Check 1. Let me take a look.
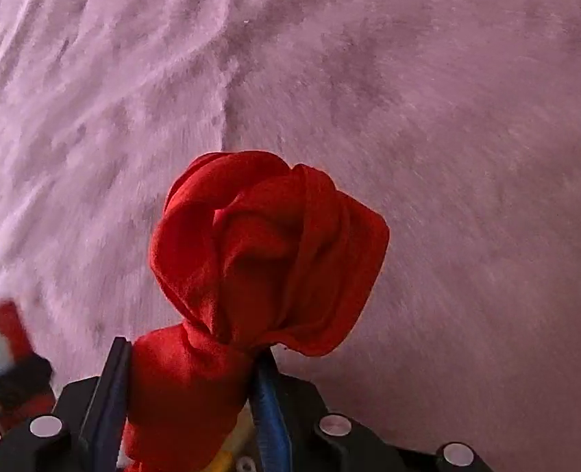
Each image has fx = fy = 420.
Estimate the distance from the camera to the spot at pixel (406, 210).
183 mm
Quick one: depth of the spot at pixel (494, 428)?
161 mm
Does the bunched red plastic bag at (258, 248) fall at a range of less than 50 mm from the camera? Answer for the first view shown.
Nope
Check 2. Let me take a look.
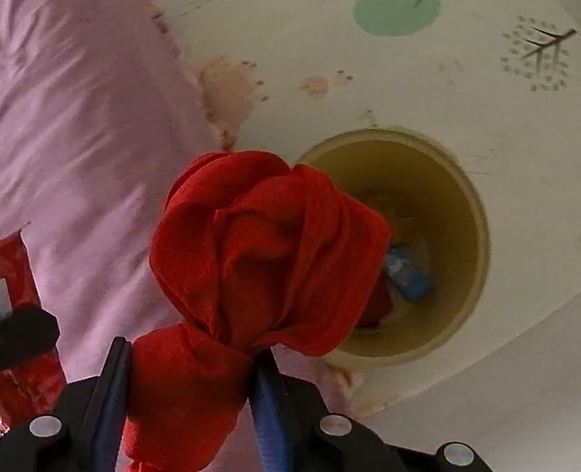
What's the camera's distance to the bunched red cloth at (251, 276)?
98 mm
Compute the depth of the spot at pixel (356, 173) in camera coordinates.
618 mm
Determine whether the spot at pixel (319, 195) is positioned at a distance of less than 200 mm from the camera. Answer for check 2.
Yep
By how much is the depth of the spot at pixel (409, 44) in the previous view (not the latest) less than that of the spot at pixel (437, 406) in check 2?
523 mm
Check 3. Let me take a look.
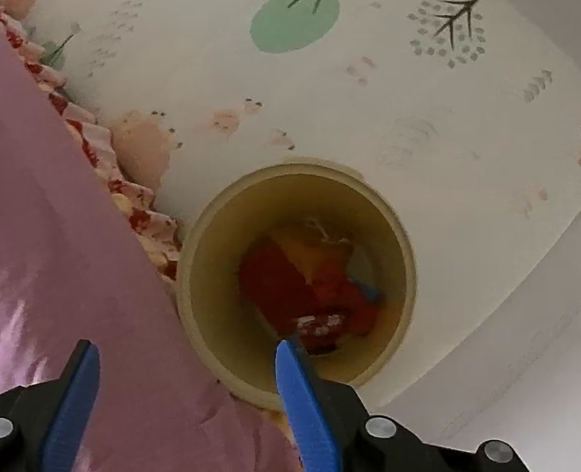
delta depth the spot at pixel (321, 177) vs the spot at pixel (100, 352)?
206 mm
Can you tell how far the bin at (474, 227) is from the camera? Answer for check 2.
486 mm
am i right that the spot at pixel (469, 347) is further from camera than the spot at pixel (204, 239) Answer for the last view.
Yep
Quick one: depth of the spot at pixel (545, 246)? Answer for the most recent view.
693 mm
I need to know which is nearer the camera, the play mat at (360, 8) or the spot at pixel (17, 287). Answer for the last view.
The spot at pixel (17, 287)
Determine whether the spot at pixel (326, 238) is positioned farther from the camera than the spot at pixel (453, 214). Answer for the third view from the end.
Nope
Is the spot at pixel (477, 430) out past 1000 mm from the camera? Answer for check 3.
Nope
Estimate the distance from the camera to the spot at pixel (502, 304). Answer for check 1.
167 mm
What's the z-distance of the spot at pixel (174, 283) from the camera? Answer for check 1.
97 mm
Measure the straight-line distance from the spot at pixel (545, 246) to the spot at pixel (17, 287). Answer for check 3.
817 mm
